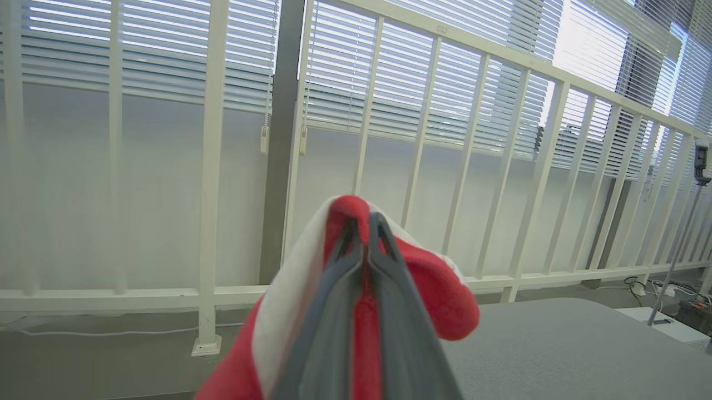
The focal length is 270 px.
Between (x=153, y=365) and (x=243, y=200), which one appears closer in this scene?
(x=153, y=365)

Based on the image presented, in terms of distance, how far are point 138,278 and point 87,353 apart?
1.016 feet

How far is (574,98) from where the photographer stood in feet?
3.490

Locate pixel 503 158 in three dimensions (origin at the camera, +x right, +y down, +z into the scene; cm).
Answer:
(55.4, -15.2, 100.5)

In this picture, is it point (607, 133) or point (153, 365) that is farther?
point (607, 133)

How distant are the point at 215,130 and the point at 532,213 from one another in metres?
1.158

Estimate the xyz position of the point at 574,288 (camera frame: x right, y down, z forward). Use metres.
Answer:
(1.169, 0.475, 1.408)

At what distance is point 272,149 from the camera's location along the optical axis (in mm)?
883

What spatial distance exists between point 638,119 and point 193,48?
71.31 inches

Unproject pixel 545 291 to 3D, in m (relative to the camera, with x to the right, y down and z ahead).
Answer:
(0.951, 0.466, 1.333)

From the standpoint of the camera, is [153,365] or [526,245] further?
[526,245]

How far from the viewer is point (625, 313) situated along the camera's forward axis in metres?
1.110

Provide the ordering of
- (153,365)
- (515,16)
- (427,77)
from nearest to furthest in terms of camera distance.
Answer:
(153,365), (427,77), (515,16)

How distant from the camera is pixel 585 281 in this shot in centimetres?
146.5

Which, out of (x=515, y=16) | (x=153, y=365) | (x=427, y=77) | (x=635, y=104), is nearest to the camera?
(x=153, y=365)

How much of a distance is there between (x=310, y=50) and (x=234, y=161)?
1.480ft

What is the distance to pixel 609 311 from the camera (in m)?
0.698

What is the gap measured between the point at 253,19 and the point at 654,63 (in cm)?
190.9

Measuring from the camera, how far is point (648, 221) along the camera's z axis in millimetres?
1405

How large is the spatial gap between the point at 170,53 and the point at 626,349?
48.98 inches

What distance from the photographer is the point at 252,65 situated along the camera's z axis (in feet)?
2.471

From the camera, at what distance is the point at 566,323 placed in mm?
604

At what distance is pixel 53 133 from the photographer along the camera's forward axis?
0.753m
